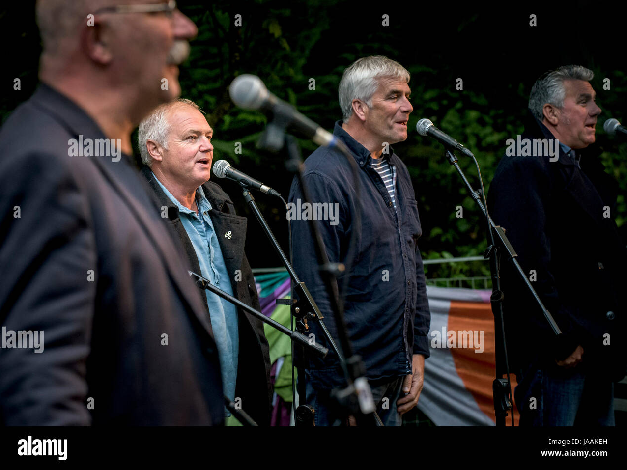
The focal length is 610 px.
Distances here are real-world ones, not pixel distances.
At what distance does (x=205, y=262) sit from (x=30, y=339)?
1.86 metres

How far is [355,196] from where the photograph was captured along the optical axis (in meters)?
2.75

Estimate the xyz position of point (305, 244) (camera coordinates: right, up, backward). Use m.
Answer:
(-0.04, -0.04, -2.69)

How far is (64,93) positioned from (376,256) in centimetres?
183

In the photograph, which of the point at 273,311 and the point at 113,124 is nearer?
the point at 113,124

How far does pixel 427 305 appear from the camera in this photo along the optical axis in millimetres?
3134

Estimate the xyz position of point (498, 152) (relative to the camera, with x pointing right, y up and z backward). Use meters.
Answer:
(1.78, 0.79, -5.85)

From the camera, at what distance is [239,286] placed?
9.42 ft

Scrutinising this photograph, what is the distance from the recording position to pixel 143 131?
9.99 ft

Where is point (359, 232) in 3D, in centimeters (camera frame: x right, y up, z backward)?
(21, 1, -272)

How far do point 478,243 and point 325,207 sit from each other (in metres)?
3.53

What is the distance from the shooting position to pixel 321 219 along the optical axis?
2635 millimetres

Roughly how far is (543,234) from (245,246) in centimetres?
317

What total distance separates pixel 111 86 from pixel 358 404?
0.86 metres

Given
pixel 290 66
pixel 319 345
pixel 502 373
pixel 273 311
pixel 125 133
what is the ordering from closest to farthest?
1. pixel 125 133
2. pixel 319 345
3. pixel 502 373
4. pixel 273 311
5. pixel 290 66

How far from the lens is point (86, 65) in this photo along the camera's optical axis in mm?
1129

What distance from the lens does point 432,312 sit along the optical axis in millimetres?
4103

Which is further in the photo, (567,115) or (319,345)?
(567,115)

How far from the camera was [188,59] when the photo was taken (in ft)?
17.1

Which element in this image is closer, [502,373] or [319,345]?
[319,345]

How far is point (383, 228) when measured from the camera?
2.80 m

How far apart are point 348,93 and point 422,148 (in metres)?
2.59

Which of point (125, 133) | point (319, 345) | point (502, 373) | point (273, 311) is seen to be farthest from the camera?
point (273, 311)
